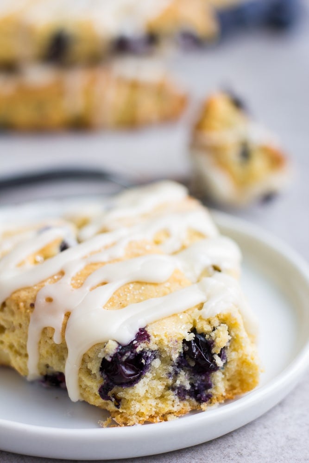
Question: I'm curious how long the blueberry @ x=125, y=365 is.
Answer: Around 0.7 inches, longest side.

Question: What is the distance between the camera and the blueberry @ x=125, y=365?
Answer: The blueberry @ x=125, y=365 sits about 8.7 inches away.

